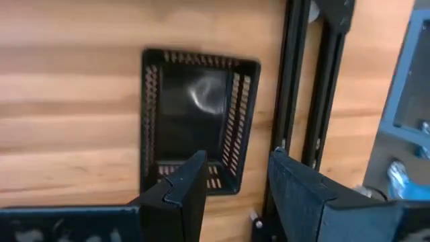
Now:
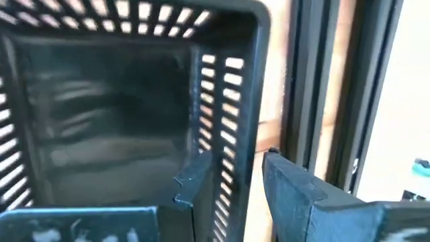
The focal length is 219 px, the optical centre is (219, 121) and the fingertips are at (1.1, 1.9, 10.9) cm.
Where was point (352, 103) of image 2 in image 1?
[315, 105]
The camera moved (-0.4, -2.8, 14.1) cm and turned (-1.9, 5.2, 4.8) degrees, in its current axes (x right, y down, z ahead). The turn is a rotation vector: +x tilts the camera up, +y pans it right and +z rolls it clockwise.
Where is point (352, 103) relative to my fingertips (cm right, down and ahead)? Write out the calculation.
Match in image 1: (315, 105)
Lens distortion: small
Without the rotation = (315, 105) rotated by (1.9, -5.2, -4.8) degrees = (291, 91)
Parallax in x = 291 - 352 = -61 px
Pixels from centre = 291 - 219 = 72 px
Depth = (focal length × move right - pixels from centre × move ahead) / parallax = (219 × (-0.4) - 72 × 14.1) / (-61) = (-87.6 - 1015.2) / (-61) = -1102.8 / (-61) = 18.1 cm
Right of the camera = (x - centre x) × depth / focal length = (352 - 219) × 18.1 / 219 = 11.0 cm
Down from the camera = (y - centre y) × depth / focal length = (103 - 121) × 18.1 / 219 = -1.5 cm
Offset = (right, down, depth) - fingertips = (11.0, -1.5, 18.1) - (1.1, 1.9, 10.9) = (9.9, -3.4, 7.2) cm
Between the fingers? no
